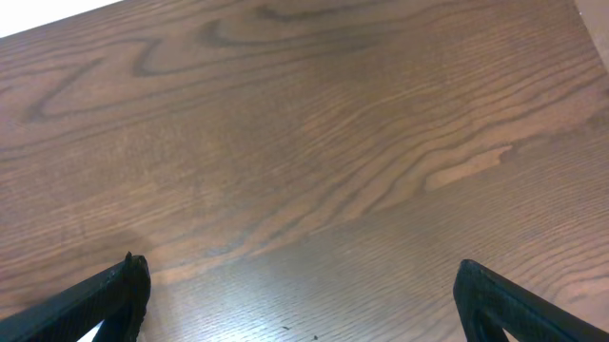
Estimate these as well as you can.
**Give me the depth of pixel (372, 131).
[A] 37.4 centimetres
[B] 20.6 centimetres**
A

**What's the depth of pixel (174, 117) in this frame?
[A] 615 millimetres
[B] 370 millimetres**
B

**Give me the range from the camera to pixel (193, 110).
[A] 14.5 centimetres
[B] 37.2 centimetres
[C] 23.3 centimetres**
B

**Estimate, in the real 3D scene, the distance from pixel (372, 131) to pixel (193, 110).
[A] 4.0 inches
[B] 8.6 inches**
B

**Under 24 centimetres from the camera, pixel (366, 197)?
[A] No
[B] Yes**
A

